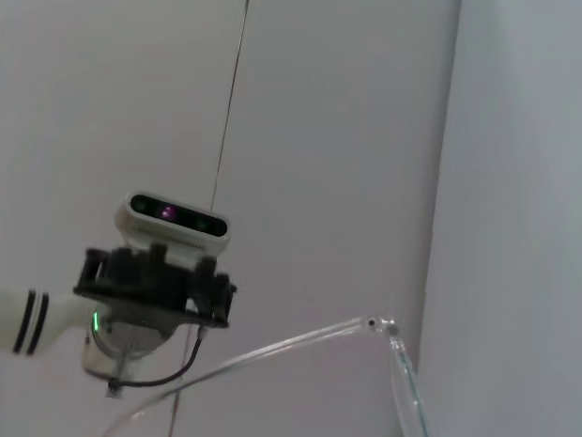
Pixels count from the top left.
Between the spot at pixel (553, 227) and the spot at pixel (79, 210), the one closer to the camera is the spot at pixel (553, 227).
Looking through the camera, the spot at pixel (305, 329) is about 86.8 cm away.
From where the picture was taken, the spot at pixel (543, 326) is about 62.9 cm away.
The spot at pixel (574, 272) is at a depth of 59.3 cm.
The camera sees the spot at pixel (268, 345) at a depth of 85.4 cm.
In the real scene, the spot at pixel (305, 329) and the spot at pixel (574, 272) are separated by 40.3 cm, point to point.
